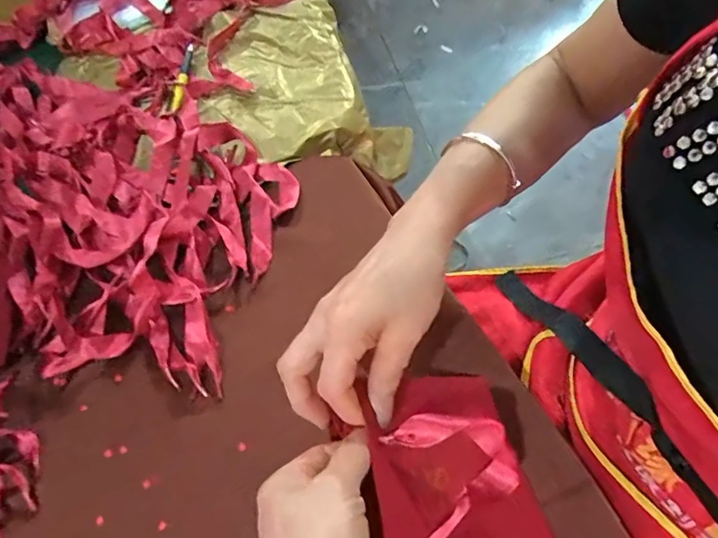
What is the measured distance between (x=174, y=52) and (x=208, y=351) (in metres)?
0.369

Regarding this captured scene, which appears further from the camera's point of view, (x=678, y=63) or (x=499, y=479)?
(x=499, y=479)

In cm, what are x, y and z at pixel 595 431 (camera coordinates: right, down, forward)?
(17.7, 12.2, 37.0)

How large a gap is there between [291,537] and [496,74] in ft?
4.339

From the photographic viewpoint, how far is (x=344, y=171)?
0.510 m

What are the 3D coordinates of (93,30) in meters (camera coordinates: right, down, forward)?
(-0.336, -0.301, 0.591)

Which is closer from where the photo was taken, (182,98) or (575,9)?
(182,98)

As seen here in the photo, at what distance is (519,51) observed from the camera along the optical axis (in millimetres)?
1319

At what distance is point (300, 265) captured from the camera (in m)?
0.451

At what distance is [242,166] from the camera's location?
1.553 feet

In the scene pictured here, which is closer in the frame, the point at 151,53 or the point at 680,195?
the point at 680,195

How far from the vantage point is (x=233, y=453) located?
0.371 meters

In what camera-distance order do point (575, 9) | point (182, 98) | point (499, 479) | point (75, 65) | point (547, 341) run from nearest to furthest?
1. point (499, 479)
2. point (547, 341)
3. point (182, 98)
4. point (75, 65)
5. point (575, 9)

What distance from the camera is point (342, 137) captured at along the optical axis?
517mm

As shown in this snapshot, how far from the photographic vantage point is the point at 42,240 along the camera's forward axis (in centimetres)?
43.4

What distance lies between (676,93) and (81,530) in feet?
1.457

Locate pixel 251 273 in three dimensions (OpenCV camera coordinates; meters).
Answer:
(-0.095, 0.003, 0.422)

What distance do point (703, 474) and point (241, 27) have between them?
2.005 ft

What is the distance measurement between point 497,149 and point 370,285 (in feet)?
0.422

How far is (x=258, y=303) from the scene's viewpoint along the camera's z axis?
425 mm

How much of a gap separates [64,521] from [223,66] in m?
0.475

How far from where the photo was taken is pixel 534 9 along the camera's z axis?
135.4 centimetres

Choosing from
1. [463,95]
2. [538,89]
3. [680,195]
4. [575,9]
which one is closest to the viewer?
[680,195]
